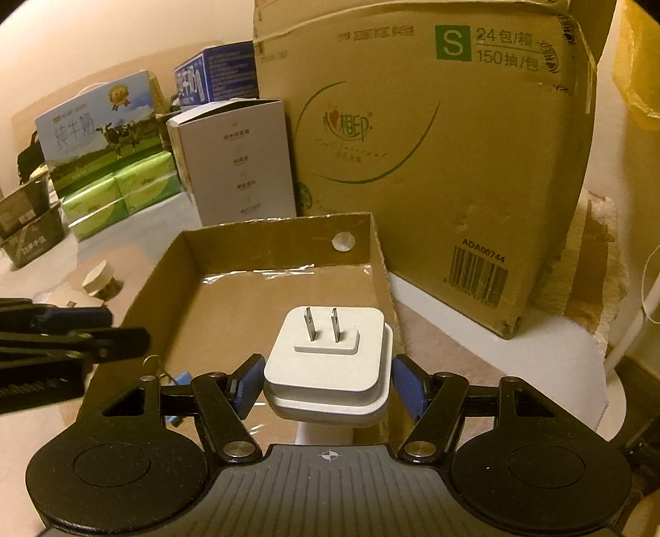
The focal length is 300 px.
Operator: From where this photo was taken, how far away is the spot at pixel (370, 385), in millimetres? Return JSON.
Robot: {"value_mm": 109}
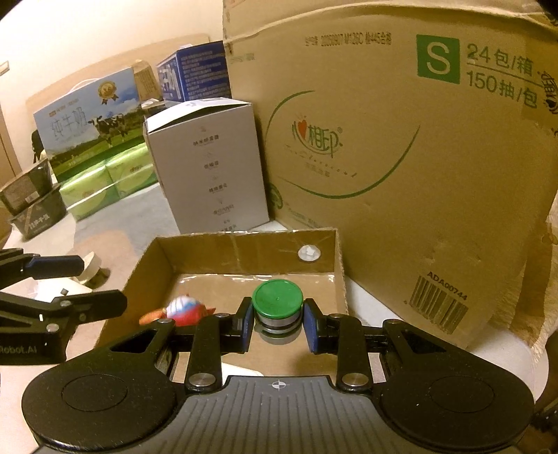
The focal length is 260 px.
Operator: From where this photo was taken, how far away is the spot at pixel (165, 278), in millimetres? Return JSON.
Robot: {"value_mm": 294}
